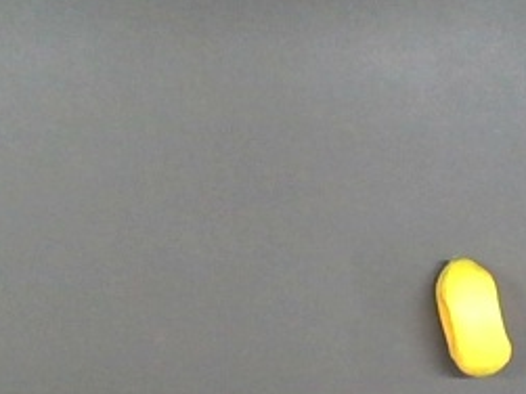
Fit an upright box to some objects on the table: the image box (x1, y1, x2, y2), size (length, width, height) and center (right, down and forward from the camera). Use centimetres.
- yellow object: [436, 258, 511, 377]; [7.9, 4.1, 5.3]; [14.7, 8.4, 56.9] cm

